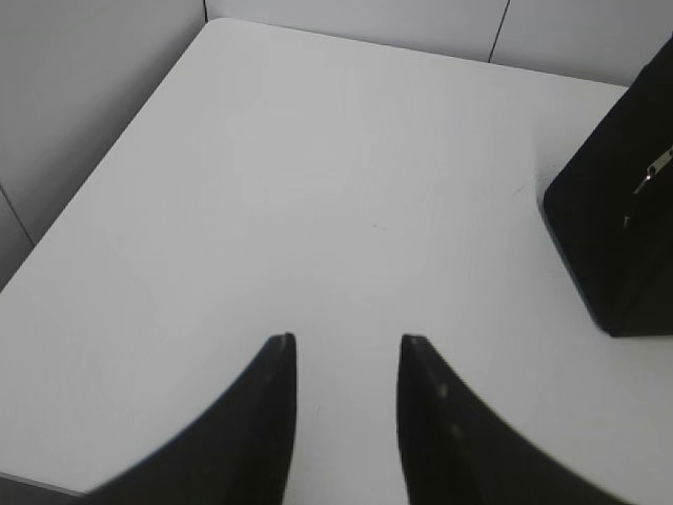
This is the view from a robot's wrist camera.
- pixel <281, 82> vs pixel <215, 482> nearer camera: Pixel <215, 482>
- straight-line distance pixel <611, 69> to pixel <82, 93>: 63 cm
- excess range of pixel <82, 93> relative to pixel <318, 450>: 16 cm
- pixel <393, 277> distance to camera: 43 cm
